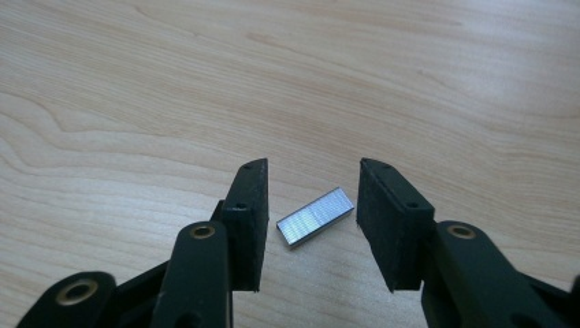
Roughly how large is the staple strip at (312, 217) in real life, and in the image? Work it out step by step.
Physical span ≈ 3.5 cm
Edge pixels: (283, 236), (347, 197)
Apparent span = √((347 − 283)² + (236 − 197)²) = 75 px
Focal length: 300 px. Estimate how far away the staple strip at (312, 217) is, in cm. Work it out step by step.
Depth = focal length × physical span / apparent span = 300 × 3.5 / 75 = 14.0 cm
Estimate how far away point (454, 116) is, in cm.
17.2
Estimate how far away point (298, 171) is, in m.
0.155
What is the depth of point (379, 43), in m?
0.200
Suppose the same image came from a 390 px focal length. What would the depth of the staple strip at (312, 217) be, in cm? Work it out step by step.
Depth = focal length × physical span / apparent span = 390 × 3.5 / 75 = 18.2 cm
